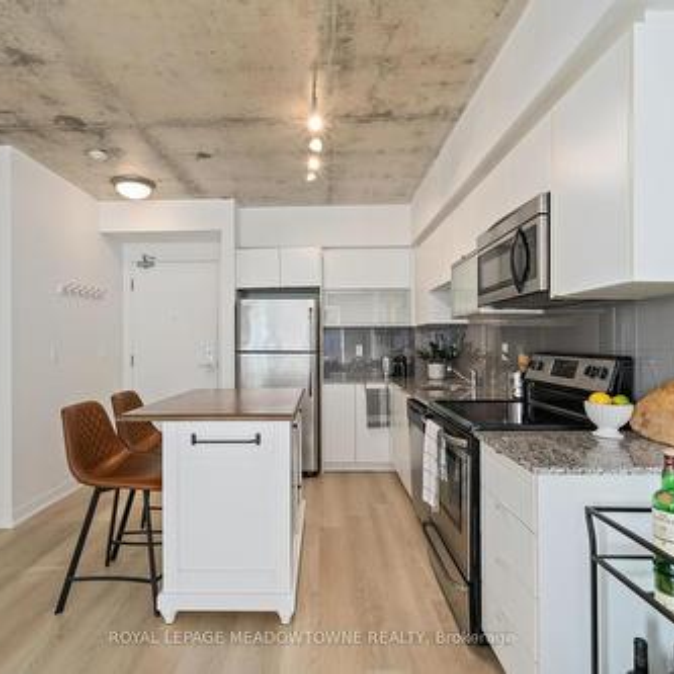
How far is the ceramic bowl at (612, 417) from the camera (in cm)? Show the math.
Edge pixels: (584, 406), (634, 406)
Physical size: about 17.4 cm
Apparent size = 634 - 584 = 50 px
Focal length: about 500 px
Distance = focal length * physical size / apparent size = 500 * 17.4 / 50 = 174.0 cm
